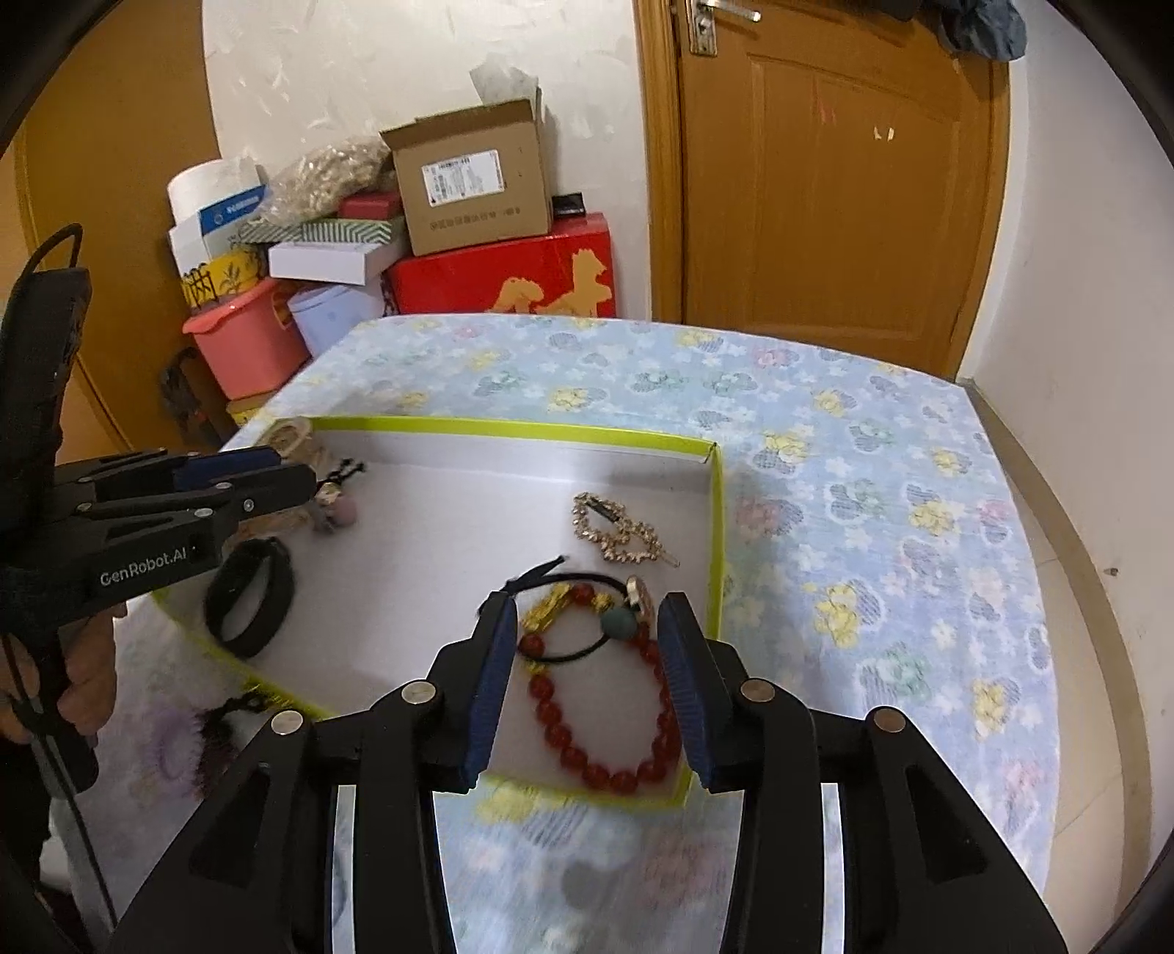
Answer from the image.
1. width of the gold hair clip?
2.2 centimeters
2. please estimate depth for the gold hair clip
19.6 centimeters
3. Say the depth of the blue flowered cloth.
21.1 centimeters
